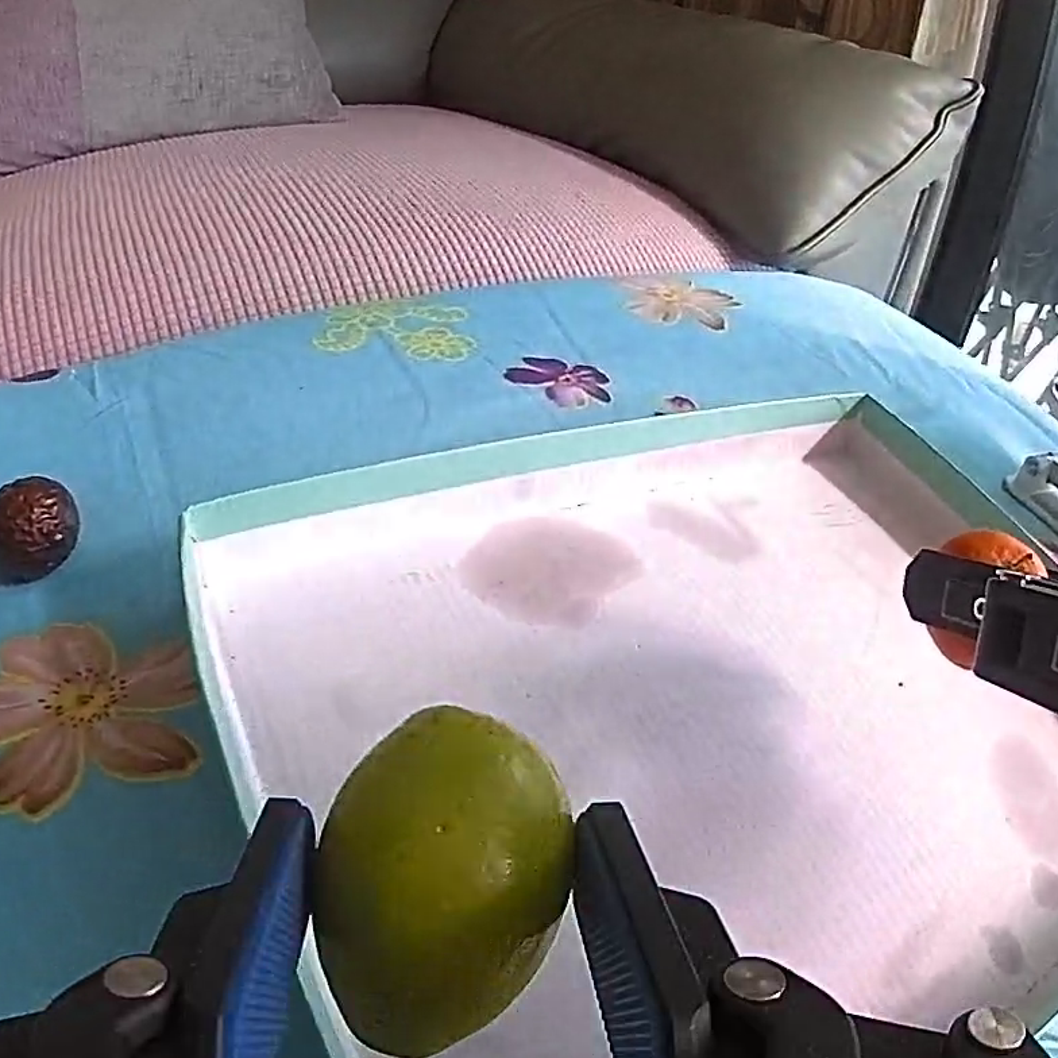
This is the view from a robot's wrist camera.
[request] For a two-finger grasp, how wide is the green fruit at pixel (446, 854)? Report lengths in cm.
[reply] 3.5
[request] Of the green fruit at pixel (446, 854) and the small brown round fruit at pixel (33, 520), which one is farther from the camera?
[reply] small brown round fruit
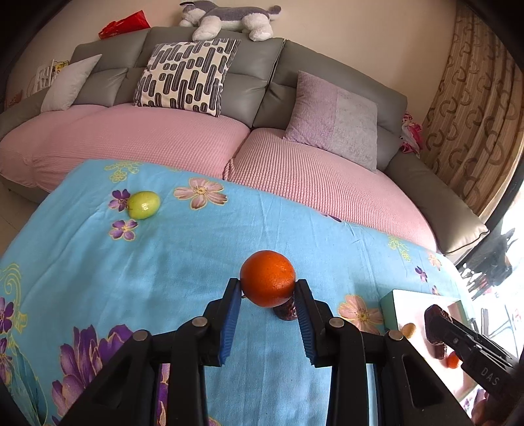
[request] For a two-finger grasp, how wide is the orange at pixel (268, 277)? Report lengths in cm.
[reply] 3.2
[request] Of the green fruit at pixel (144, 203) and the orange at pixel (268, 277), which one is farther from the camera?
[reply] green fruit
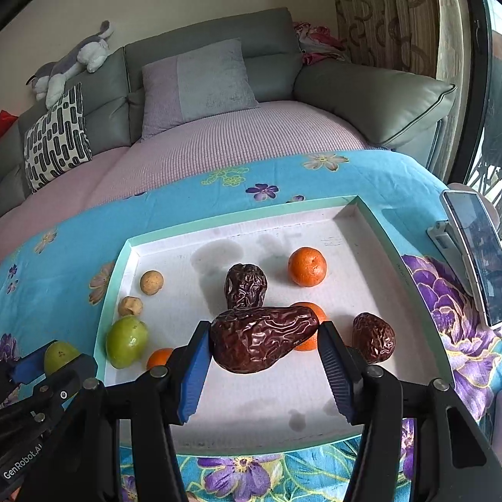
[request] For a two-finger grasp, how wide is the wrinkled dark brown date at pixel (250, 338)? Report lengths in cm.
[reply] 3.0
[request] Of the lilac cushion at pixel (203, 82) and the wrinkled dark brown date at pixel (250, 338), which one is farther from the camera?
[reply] lilac cushion
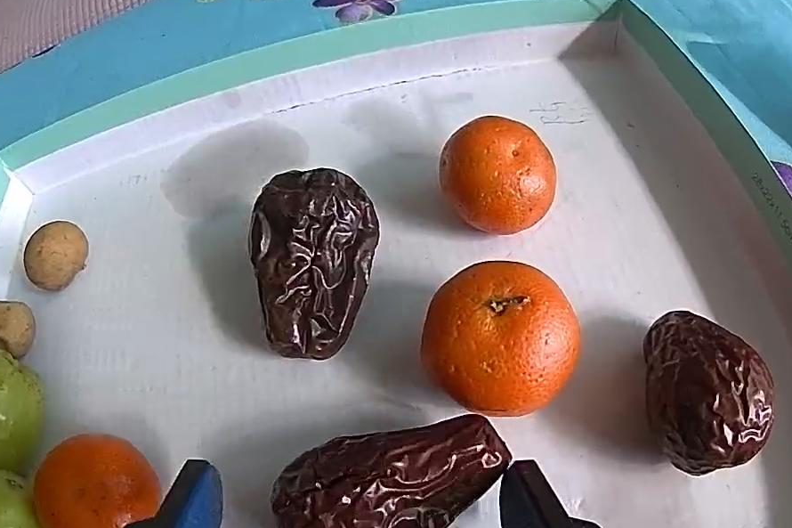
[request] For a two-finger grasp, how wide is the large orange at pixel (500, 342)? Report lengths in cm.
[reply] 3.6
